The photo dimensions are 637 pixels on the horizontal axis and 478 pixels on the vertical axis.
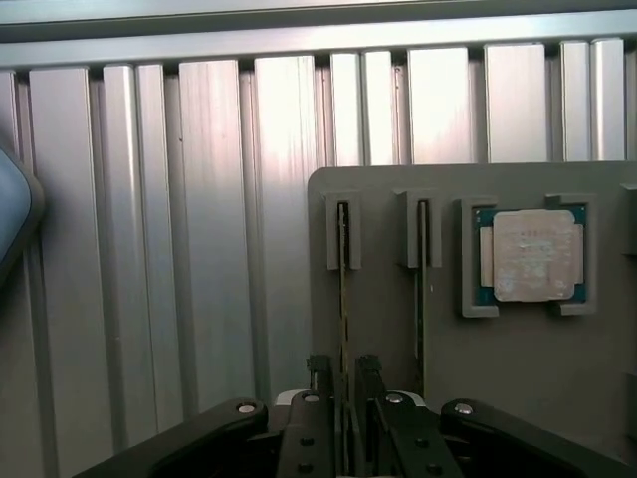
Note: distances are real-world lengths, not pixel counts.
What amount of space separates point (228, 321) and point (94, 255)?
8.0cm

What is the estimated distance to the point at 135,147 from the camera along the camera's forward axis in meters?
0.206

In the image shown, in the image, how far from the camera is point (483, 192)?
19.6 cm

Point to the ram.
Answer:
[344, 289]

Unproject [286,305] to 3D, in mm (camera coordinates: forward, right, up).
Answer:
(206, -16, -32)

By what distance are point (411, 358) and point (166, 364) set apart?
0.425 feet

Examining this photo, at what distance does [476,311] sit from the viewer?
0.614 ft

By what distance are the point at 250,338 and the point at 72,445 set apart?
0.378 ft

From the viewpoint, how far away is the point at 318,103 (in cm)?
20.7

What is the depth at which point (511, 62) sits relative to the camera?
0.660 ft

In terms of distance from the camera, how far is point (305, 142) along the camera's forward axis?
8.05 inches

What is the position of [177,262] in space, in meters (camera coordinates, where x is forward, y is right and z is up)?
(0.208, -0.074, -0.010)

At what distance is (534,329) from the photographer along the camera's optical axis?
0.197m

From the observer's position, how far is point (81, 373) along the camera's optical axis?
21.0 cm

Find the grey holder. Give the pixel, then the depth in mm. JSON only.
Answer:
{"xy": [384, 329], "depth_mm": 199}

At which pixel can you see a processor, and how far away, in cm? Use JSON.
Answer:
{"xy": [531, 255], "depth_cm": 18.3}

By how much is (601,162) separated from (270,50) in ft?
0.588
